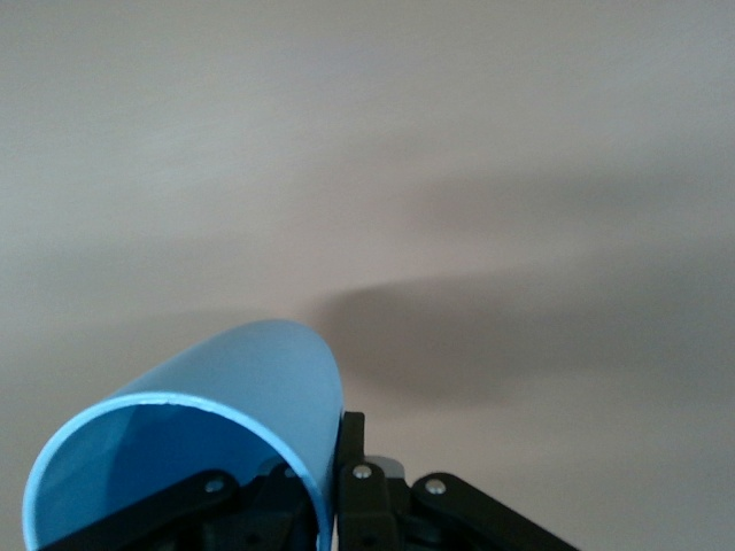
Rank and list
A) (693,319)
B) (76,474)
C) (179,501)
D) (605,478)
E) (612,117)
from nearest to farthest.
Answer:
(179,501), (76,474), (612,117), (693,319), (605,478)

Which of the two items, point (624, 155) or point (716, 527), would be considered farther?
point (716, 527)

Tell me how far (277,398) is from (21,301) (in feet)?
0.803

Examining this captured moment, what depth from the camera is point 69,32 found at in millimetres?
228

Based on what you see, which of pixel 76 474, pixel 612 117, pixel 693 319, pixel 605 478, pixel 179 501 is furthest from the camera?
pixel 605 478

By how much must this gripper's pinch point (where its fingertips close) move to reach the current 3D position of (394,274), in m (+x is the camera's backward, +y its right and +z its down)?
(-0.080, 0.024, -0.061)

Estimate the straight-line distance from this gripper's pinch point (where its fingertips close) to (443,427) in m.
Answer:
0.118

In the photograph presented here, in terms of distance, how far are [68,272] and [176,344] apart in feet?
0.252

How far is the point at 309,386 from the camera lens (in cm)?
14.1

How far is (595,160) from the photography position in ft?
0.719

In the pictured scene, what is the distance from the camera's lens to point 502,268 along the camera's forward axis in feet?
0.779

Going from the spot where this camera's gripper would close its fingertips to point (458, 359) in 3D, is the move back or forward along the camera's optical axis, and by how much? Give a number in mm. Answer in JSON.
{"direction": "forward", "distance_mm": 89}

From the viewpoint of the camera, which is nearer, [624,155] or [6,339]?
[624,155]

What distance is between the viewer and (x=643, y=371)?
244 millimetres

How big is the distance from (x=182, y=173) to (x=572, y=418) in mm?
260

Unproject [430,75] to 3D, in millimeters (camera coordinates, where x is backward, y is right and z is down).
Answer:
(-217, 29, -99)

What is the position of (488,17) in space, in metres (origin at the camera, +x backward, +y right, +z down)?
(-0.208, 0.056, -0.123)

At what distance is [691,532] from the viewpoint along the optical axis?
26.6cm

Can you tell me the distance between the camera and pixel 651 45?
0.671 ft

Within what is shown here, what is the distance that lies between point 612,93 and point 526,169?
0.052 meters

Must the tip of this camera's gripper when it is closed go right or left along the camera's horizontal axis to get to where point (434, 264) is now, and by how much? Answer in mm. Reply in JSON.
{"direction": "right", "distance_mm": 45}

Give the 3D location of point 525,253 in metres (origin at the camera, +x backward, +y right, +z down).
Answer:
(-0.234, 0.082, -0.013)

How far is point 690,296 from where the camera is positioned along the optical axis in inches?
9.11

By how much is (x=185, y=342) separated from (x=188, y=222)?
74mm

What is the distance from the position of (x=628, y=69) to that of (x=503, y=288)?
0.120 m

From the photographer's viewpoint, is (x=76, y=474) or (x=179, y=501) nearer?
(x=179, y=501)

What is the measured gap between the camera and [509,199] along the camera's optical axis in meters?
0.228
